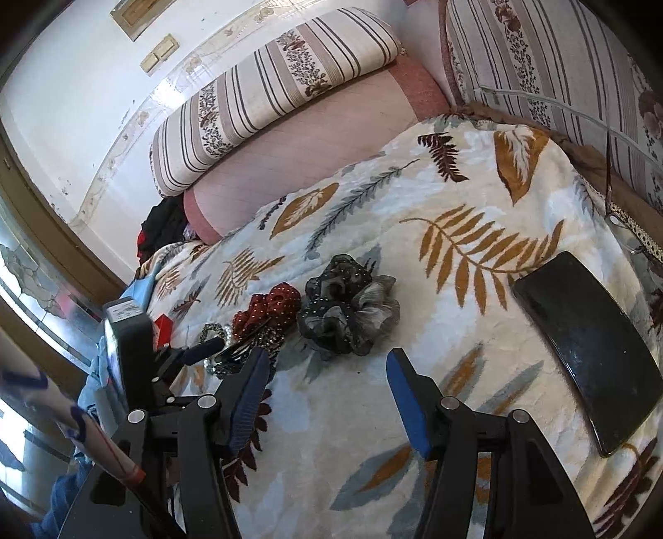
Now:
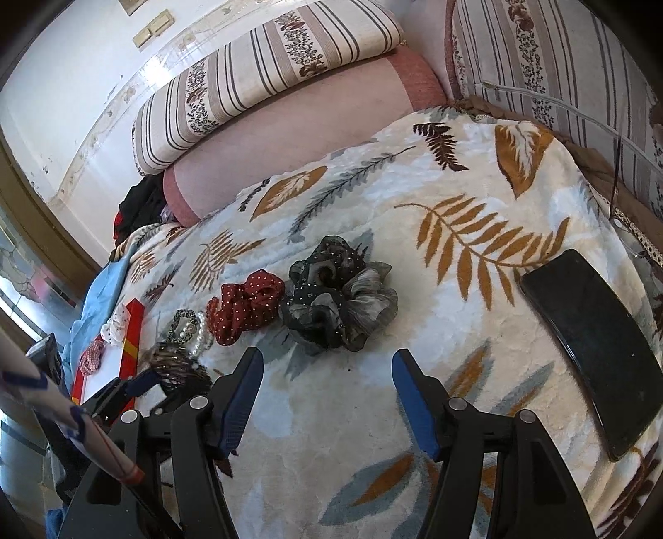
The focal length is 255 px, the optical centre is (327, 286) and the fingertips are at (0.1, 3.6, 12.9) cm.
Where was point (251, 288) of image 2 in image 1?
[273, 301]
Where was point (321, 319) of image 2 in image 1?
[332, 328]
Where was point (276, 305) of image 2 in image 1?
[294, 317]
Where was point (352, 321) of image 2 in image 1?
[359, 329]
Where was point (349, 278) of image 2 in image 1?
[357, 292]
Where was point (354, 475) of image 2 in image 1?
[361, 464]
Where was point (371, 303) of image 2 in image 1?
[375, 313]
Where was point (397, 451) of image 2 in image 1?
[399, 441]
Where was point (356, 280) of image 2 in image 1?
[362, 294]
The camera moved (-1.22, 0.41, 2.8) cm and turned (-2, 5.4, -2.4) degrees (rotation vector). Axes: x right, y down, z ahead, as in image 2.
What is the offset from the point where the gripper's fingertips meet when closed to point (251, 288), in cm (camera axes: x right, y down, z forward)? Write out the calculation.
Match in image 1: (273, 301)
Lens distortion: small
Without the rotation = (273, 301) rotated by (2, -5.4, 2.4) degrees = (247, 290)
Disparity in x = 247 - 251 = -4 px, too small to triangulate
Depth by eye ~ 24.4 cm
Right of the camera ~ -7.5 cm
Down from the camera ~ 0.2 cm
From the fingertips = (right, down, depth) - fingertips = (-7.5, 0.2, 24.4) - (0.1, 3.6, 12.9) = (-7.6, -3.4, 11.5) cm
Between the fingers? no
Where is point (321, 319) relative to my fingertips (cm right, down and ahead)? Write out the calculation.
Match in image 1: (332, 328)
Lens distortion: small
Without the rotation = (332, 328) rotated by (2, -5.4, 2.4) degrees = (306, 319)
Disparity in x = 306 - 321 = -15 px
Pixels from centre = 306 - 327 = -21 px
Depth = (focal length * move right - pixels from centre * move ahead) / disparity = (255 * (-1.22) - (-21) * 2.8) / (-15) = (-311.1 - (-58.8)) / (-15) = -252.3 / (-15) = 16.8 cm
Right of the camera = (x - centre x) * depth / focal length = (321 - 327) * 16.8 / 255 = -0.4 cm
Down from the camera = (y - centre y) * depth / focal length = (319 - 286) * 16.8 / 255 = 2.2 cm
From the fingertips = (right, down, depth) - fingertips = (-0.4, 2.2, 16.8) - (0.1, 3.6, 12.9) = (-0.5, -1.4, 3.9) cm
Between the fingers? no
